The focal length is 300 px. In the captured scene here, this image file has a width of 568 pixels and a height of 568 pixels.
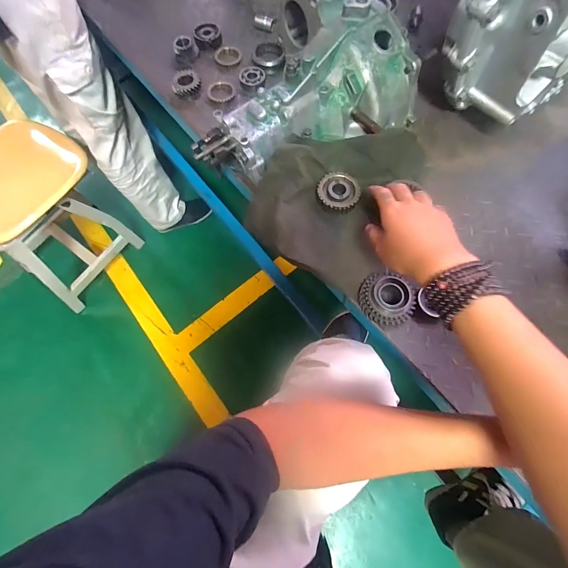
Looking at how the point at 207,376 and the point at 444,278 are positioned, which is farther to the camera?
the point at 207,376

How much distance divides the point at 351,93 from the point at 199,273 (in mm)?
947

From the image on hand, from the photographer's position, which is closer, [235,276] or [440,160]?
[440,160]

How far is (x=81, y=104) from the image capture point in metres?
0.773

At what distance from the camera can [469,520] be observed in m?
0.626

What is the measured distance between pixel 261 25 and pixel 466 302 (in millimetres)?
714

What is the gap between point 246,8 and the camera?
27.40 inches

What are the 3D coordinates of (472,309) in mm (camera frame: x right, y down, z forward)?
(157, 22, 254)

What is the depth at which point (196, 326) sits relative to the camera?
44.51 inches

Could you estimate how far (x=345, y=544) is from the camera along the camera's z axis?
35.50 inches

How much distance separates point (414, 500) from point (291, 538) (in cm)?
74.9

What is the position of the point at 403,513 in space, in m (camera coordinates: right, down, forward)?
(0.359, 0.687, 0.910)

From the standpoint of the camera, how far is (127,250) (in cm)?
125.0

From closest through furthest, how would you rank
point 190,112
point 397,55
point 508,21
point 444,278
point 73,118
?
point 444,278 → point 508,21 → point 397,55 → point 190,112 → point 73,118

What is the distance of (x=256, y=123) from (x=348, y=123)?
0.517 feet

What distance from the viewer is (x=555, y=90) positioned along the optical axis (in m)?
0.492

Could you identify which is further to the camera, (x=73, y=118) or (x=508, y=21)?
(x=73, y=118)

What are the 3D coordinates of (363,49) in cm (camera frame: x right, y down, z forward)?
(11.8, -34.9, 45.1)

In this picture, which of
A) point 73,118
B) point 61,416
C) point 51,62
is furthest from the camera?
point 61,416

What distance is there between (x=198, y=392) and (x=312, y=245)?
32.44 inches

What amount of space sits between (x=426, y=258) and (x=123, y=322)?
4.195ft

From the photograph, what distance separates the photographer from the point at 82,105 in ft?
2.548

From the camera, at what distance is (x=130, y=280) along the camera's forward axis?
49.38 inches
